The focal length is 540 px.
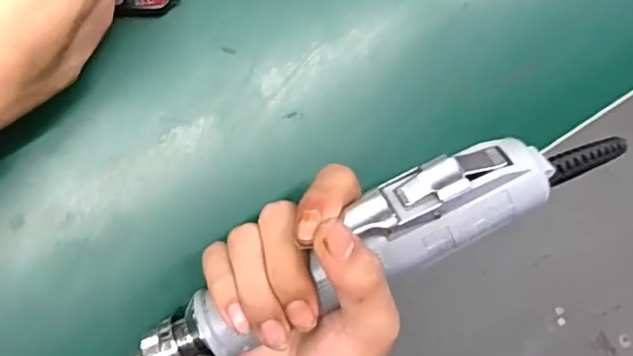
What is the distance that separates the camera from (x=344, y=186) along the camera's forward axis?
0.746 feet

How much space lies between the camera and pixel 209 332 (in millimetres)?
228

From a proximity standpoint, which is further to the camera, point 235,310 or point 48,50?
point 235,310

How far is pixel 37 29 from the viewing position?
0.610 feet

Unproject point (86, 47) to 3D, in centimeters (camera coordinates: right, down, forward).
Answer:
(-10.4, -5.9, 23.5)

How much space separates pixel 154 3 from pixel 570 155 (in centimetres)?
20.5

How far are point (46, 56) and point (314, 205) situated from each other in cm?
11.8

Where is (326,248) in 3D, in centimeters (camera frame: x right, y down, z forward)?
(0.3, 2.6, 20.0)

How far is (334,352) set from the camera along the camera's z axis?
0.758 ft

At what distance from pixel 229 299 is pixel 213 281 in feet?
0.03

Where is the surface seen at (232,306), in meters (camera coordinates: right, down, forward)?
(-0.035, 0.053, 0.220)

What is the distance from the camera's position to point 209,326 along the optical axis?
0.23 meters

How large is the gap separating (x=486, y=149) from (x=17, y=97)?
0.19 metres

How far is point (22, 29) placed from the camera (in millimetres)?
183

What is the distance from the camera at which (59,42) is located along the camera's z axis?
196mm

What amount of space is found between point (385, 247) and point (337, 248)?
3.1 centimetres

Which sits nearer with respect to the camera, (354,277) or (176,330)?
(354,277)

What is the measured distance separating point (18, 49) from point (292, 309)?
14.3 centimetres

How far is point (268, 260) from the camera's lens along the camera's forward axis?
0.22m

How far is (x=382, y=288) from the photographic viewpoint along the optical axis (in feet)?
0.70

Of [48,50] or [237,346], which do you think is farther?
[237,346]
